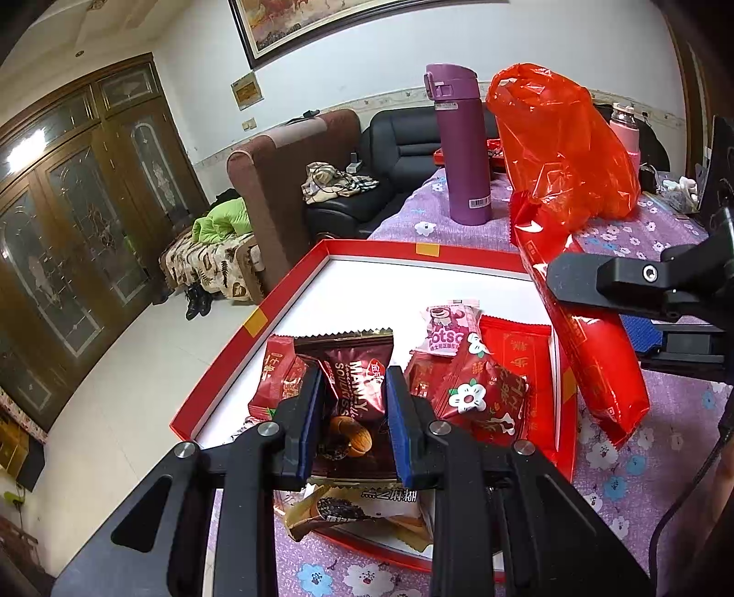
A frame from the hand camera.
is there a purple flask here

yes

Work out how far the dark brown snack packet at (356, 395) is from point (303, 177).

1373 mm

distance camera point (403, 330)

231 mm

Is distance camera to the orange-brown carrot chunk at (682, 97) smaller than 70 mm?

not in view

Compared with point (540, 392), is point (358, 430) closer to the camera?

yes

What distance separates the gold-edged packet at (349, 510) from the camera?

100 mm

